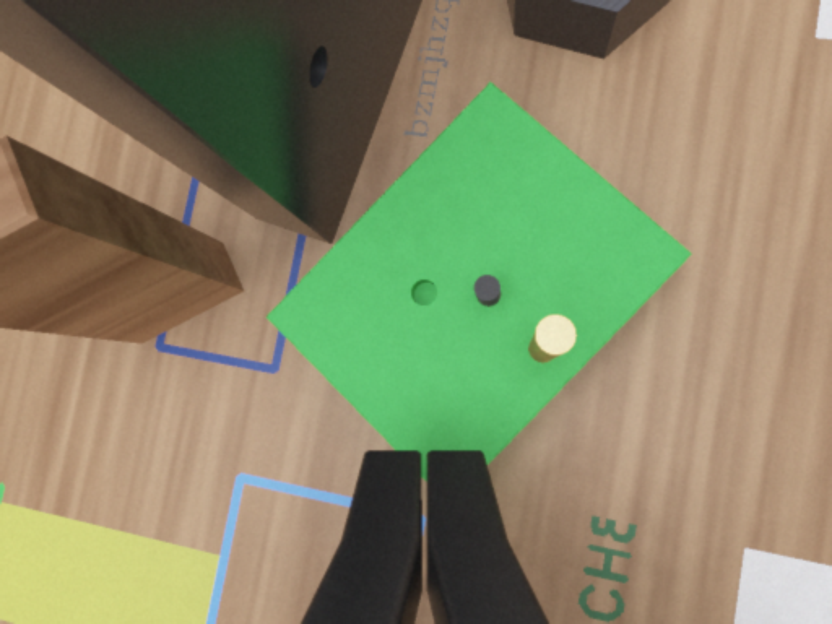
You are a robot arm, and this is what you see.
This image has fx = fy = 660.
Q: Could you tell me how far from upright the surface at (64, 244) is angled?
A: ~0°
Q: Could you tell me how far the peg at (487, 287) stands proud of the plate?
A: ~10 mm
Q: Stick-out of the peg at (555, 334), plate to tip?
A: ~38 mm
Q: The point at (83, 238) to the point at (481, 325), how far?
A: ~75 mm
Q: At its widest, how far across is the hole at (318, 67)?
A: ~7 mm
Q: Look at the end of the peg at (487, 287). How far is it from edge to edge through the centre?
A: ~5 mm
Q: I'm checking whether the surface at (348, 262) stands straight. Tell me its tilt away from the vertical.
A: ~90°
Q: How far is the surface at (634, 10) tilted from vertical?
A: ~0°
